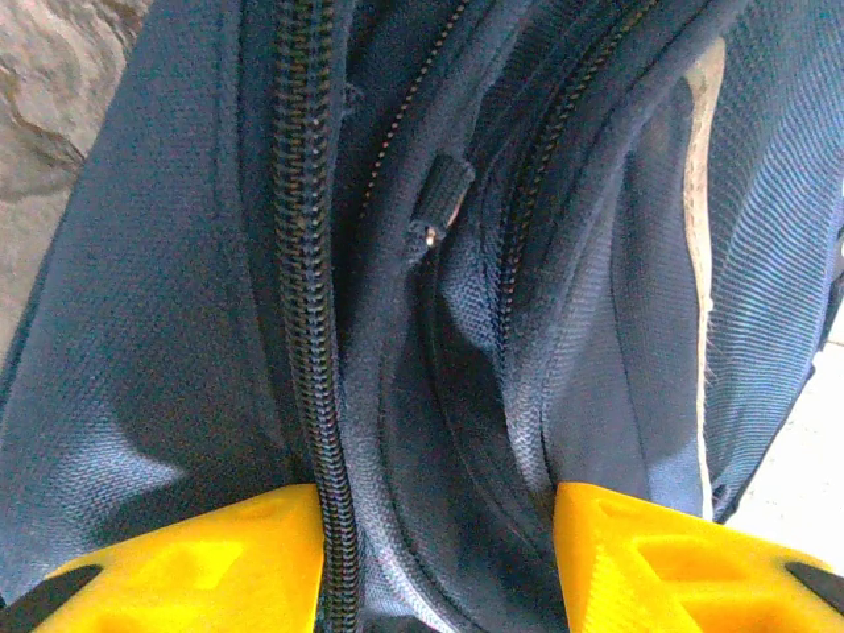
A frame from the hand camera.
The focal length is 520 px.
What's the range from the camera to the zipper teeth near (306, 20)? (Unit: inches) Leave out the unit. 2.5
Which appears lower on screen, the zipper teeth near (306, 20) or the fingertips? the fingertips
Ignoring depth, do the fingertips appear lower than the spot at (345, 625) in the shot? no
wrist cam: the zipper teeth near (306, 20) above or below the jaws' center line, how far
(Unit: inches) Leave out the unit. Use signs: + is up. 3.1
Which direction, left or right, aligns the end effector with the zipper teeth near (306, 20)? left
